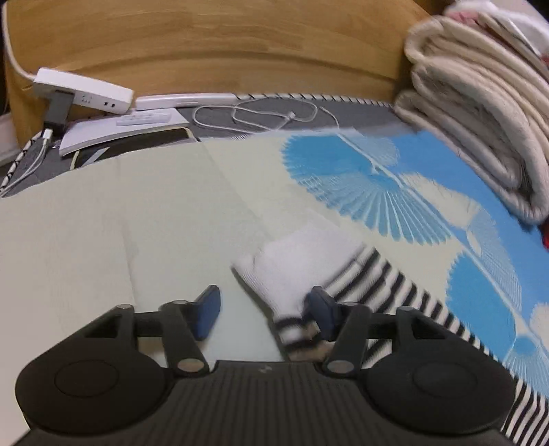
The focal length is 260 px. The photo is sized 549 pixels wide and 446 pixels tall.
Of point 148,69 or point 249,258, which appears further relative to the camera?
point 148,69

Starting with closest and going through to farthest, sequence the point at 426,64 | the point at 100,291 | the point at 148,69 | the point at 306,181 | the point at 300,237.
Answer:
1. the point at 100,291
2. the point at 300,237
3. the point at 306,181
4. the point at 148,69
5. the point at 426,64

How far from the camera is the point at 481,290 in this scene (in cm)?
18.2

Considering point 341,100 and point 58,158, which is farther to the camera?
point 341,100

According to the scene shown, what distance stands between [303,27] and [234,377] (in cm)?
58.0

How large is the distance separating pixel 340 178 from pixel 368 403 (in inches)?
10.08

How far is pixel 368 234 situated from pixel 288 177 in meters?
0.103

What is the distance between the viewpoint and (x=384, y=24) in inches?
17.79

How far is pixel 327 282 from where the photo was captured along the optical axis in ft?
0.548

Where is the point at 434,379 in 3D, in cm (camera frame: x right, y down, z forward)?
(4.2, 3.8, 4.6)

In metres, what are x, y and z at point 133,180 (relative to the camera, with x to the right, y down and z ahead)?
(-0.134, -0.050, 0.227)

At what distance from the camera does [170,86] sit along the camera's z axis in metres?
0.393

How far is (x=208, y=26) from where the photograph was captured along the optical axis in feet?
1.111

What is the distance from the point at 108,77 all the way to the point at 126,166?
0.249m

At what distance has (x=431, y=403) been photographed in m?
0.039

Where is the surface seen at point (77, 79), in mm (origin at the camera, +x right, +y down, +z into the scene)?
(-315, -249, 276)

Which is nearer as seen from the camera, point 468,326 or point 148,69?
point 468,326

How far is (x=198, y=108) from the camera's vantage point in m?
0.408

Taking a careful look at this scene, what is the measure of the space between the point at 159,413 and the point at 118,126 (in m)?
0.407

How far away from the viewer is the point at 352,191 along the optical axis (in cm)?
25.9

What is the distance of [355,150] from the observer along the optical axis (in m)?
0.335

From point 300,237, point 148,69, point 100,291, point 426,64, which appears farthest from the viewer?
point 426,64

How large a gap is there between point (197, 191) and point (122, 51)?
33.2cm
